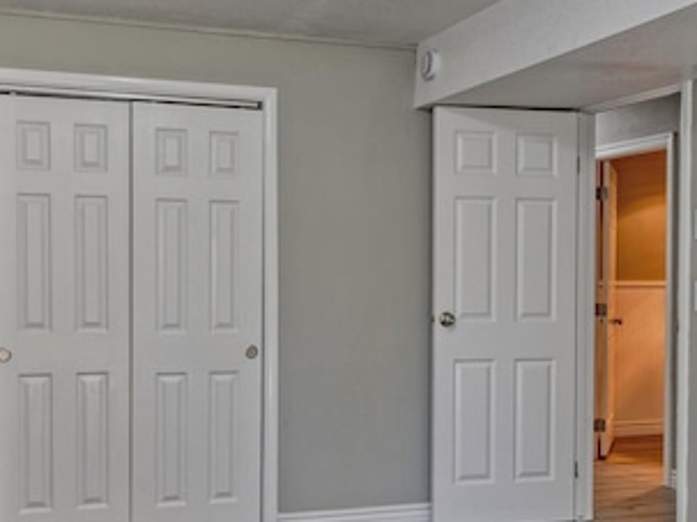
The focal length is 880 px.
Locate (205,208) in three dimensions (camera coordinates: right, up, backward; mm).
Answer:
(-658, 240, -4043)

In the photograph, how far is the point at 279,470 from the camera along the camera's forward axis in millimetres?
4101

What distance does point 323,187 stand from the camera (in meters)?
4.24

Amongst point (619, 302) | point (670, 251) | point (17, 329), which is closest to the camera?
point (17, 329)

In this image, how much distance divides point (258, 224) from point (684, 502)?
2214mm

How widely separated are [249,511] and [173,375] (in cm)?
74

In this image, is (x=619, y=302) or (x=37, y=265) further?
(x=619, y=302)

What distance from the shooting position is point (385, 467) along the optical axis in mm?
4294

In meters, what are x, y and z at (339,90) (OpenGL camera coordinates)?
(-0.05, 0.81, -4.28)

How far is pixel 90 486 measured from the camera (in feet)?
12.5

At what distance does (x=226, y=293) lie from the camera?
4.07 m

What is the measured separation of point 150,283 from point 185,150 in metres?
0.63

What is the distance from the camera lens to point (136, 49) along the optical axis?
155 inches

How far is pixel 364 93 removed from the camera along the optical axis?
4.33 meters

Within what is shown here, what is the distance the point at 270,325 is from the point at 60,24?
1614 mm

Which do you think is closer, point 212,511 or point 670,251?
point 212,511

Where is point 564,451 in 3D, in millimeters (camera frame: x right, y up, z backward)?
(1080, -964, -4476)

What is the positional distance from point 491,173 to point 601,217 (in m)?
1.82

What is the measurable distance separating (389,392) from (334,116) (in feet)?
4.46

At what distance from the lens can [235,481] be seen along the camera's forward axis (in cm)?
406

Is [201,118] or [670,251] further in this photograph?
[670,251]

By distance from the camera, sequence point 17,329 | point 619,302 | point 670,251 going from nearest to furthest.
1. point 17,329
2. point 670,251
3. point 619,302

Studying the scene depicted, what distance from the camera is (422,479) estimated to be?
14.3ft
